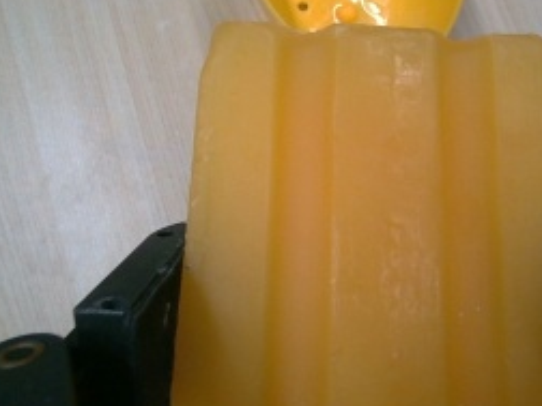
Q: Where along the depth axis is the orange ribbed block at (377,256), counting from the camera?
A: 7.6 cm
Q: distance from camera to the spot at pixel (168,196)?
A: 19.3 cm
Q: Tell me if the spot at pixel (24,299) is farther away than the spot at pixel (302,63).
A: yes
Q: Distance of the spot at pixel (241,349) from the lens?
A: 7.7 cm
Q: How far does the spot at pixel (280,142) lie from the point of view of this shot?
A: 8.4 cm
